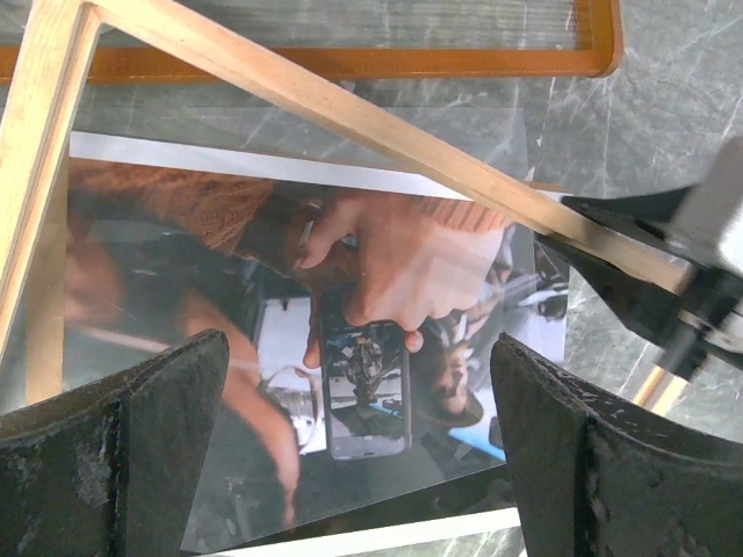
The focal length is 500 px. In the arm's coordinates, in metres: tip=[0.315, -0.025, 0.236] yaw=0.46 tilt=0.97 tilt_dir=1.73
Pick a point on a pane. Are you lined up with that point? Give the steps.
Pane: at (466, 23)
Where the gripper would land if it went straight down: (246, 310)
Offset right in the image ≈ 0.171 m
Offset up in the image ≈ 0.237 m
Image right, in the arm's axes = (cos(yaw), sin(yaw)) = (cos(0.46), sin(0.46)) = (0.896, 0.444)
Image up, in the arm's axes = (-sin(yaw), cos(yaw)) = (-0.444, 0.896)
Move = offset right · image right + offset up · image up = 0.171 · (0.896, 0.444) + 0.237 · (-0.444, 0.896) = (0.048, 0.288) m
New position = tip + move = (0.315, -0.025) + (0.048, 0.288) = (0.363, 0.263) m
Distance to move = √(0.048² + 0.288²) = 0.292 m
Lined up (within 0.02 m)? 0.292 ≥ 0.02, so no
